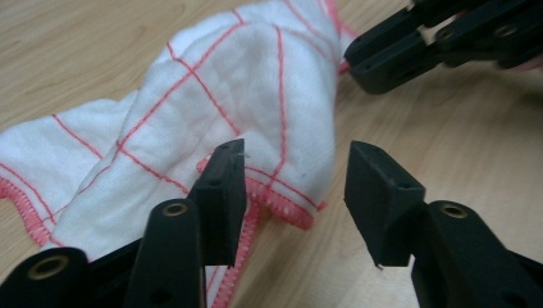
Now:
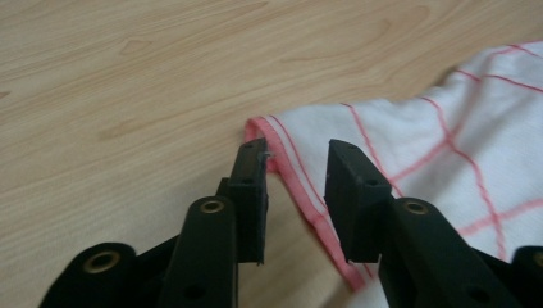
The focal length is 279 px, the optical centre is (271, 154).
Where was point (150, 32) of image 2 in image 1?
out of view
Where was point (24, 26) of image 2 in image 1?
out of view
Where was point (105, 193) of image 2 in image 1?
out of view
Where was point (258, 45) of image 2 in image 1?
[2, 84]
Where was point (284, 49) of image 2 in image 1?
[32, 80]
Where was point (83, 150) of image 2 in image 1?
out of view
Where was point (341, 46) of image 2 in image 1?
[92, 63]
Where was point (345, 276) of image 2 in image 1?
hidden
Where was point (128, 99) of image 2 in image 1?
out of view
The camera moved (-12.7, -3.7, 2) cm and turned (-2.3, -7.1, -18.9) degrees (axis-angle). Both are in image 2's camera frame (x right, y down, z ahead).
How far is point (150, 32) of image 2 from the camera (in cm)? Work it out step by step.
In image 1: out of view, so can't triangulate
Depth by eye ~ 18.9 cm
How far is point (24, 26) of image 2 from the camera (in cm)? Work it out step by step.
In image 1: out of view, so can't triangulate
Depth by eye ~ 18.2 cm
